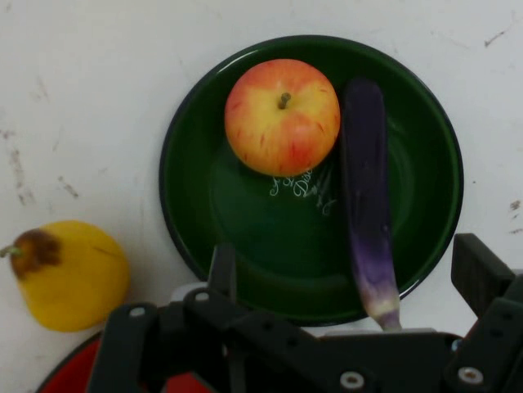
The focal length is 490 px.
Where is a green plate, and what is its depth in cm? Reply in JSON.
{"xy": [246, 238], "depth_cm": 38.2}
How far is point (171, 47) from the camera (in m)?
0.44
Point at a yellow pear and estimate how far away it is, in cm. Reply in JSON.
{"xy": [69, 273], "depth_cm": 31.0}
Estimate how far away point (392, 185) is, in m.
0.39
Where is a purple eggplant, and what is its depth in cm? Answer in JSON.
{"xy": [367, 205], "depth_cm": 33.9}
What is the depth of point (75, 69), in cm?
43.6
